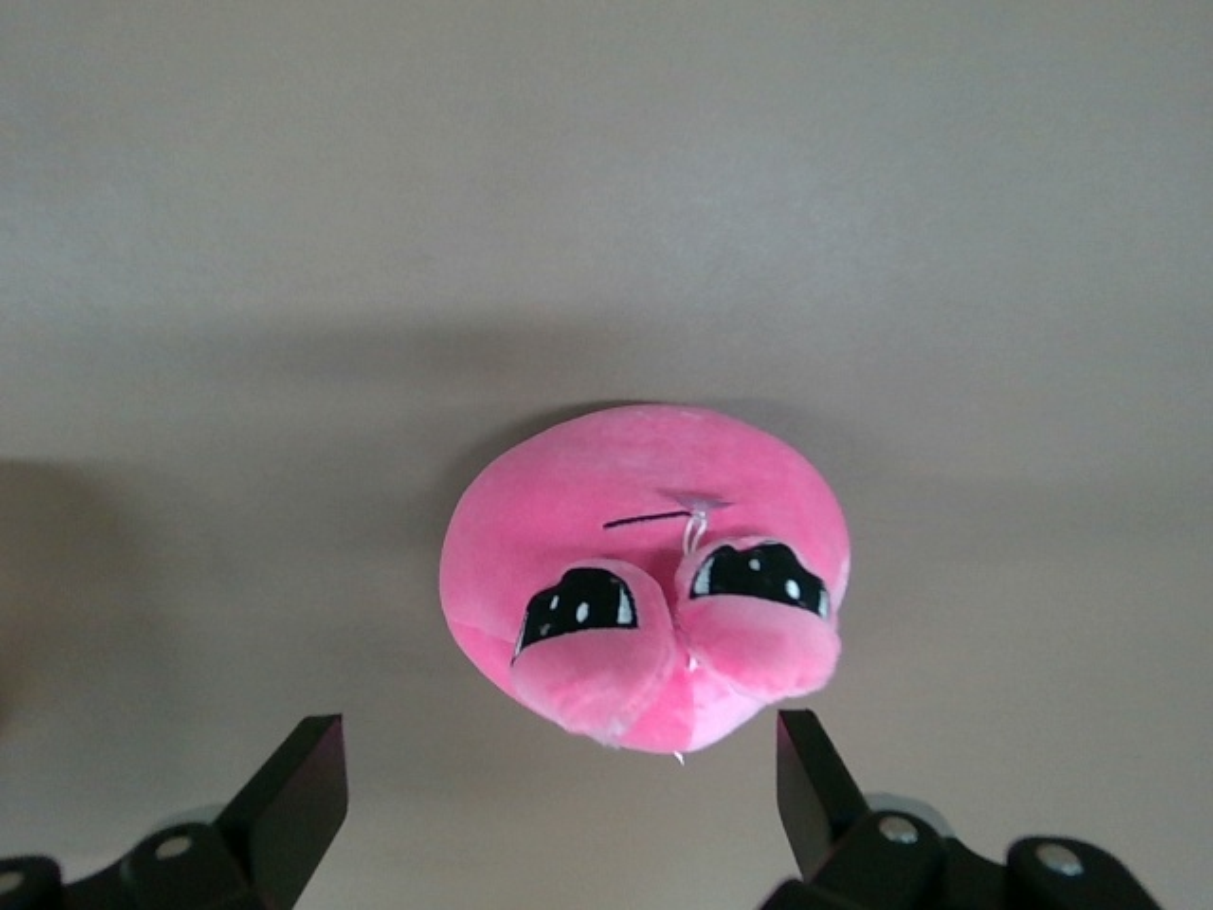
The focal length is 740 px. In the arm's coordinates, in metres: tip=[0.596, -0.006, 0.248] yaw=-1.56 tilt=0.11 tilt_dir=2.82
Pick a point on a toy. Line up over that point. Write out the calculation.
Toy: at (647, 564)
Going straight down, the gripper lands at: (587, 567)
Error right in the picture ≈ 0.022 m
Error up in the picture ≈ -0.004 m
Picture right, in the arm's axes = (cos(yaw), sin(yaw)) = (cos(-1.56), sin(-1.56)) = (0.011, -1.000)
Picture up, in the arm's axes = (-sin(yaw), cos(yaw)) = (1.000, 0.011)
Move = error right · picture right + error up · picture up = 0.022 · (0.011, -1.000) + (-0.004) · (1.000, 0.011) = (-0.004, -0.022) m
New position = tip + move = (0.596, -0.006) + (-0.004, -0.022) = (0.592, -0.028) m
Length of the move = √((-0.004)² + (-0.022)²) = 0.022 m
Lined up before moving (within 0.02 m)? 0.022 ≥ 0.02, so no
